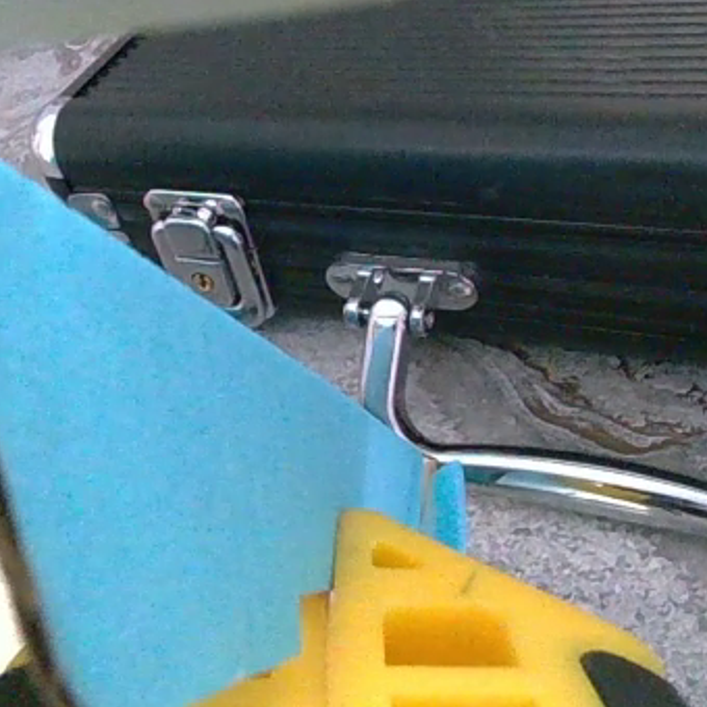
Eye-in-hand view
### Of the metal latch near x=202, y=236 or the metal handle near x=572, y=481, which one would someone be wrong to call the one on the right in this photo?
the metal latch

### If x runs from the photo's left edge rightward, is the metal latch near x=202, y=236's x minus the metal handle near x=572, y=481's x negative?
yes

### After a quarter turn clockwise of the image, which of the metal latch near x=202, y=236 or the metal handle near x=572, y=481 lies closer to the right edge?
the metal latch

